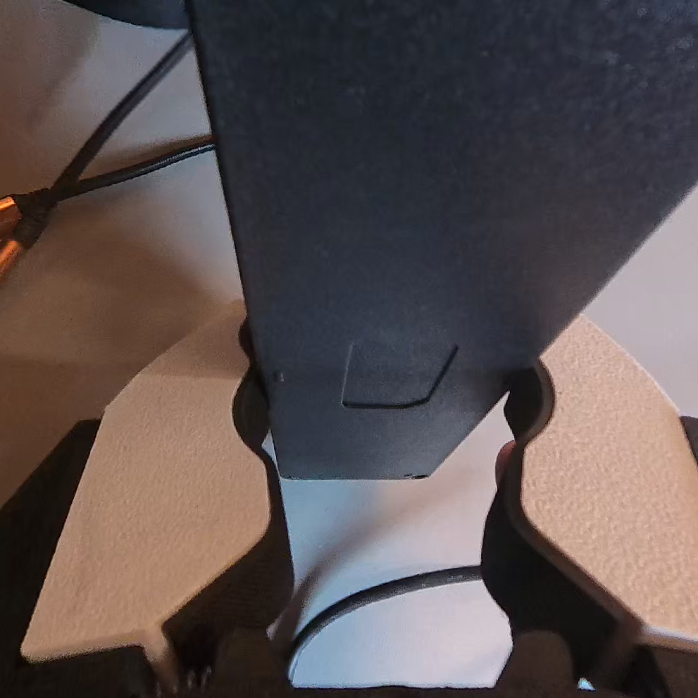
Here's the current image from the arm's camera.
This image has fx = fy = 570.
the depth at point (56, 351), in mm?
roughly 193 millimetres
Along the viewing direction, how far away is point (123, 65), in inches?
roughly 9.8 inches
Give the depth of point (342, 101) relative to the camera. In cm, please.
roughly 5.0 centimetres
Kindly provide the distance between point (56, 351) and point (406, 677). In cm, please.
roughly 15.0 centimetres
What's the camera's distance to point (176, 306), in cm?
roughly 20.8 centimetres
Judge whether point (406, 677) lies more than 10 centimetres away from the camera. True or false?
true
